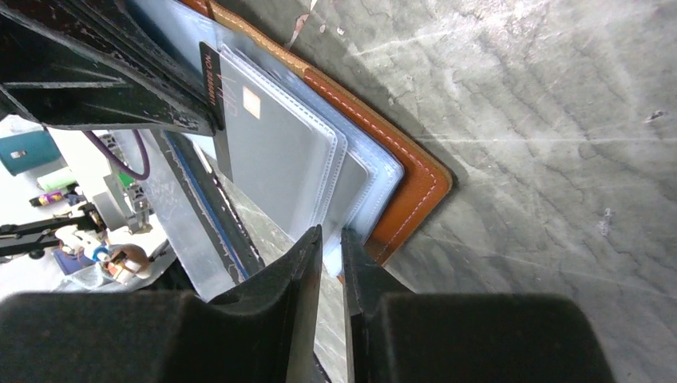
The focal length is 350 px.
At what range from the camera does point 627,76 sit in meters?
0.063

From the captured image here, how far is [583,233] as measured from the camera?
80mm

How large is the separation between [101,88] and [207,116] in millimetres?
48

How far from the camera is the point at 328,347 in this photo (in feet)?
0.825

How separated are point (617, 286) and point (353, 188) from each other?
0.077 meters

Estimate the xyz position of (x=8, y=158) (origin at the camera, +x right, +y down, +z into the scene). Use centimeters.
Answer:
(-206.1, -19.3, 210.2)

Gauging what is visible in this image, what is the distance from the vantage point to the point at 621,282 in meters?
0.079

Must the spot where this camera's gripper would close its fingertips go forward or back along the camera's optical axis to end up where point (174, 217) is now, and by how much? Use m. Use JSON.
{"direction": "forward", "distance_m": 0.378}

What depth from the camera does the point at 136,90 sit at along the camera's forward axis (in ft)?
0.469

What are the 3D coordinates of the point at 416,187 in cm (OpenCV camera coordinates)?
(2.2, -0.1, 10.8)

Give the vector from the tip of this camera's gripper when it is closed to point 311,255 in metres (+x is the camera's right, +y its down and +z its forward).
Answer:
(-0.005, 0.002, -0.041)

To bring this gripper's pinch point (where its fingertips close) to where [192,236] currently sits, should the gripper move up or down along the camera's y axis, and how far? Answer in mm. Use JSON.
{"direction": "down", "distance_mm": 46}

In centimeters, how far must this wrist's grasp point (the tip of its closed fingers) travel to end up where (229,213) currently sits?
17.0

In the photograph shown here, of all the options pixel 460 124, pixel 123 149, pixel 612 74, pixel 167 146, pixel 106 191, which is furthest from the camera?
pixel 106 191

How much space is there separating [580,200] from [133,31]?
0.157 meters

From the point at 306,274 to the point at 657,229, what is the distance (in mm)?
79

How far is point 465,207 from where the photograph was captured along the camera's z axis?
0.104 metres

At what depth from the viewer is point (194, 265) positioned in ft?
1.911

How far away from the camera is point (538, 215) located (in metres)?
0.087

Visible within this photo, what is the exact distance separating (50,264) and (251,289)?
2.955 metres

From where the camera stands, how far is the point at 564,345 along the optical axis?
0.098ft

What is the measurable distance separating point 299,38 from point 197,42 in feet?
0.135

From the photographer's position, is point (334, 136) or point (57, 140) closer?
point (334, 136)

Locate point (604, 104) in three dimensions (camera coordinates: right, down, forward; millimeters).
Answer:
(51, -17, 67)

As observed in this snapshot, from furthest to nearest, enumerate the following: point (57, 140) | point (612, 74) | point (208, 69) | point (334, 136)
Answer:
point (57, 140)
point (208, 69)
point (334, 136)
point (612, 74)

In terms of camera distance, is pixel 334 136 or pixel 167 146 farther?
pixel 167 146

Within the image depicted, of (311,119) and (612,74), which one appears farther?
(311,119)
